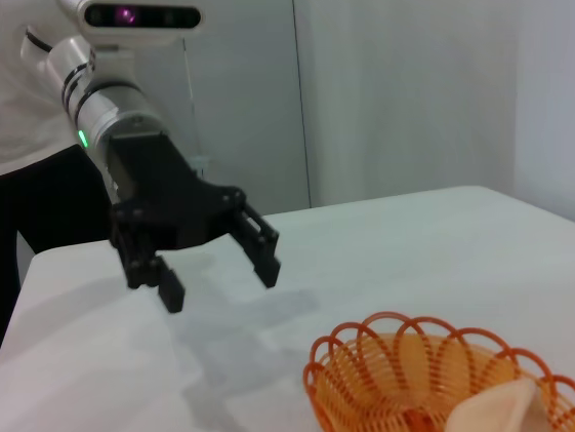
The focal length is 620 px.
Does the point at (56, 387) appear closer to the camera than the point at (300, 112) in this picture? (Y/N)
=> Y.
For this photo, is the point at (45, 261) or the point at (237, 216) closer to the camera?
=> point at (237, 216)
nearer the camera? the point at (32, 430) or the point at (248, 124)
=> point at (32, 430)
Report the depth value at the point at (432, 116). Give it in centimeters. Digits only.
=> 127.6
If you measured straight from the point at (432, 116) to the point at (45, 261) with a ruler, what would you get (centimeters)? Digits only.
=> 85.3
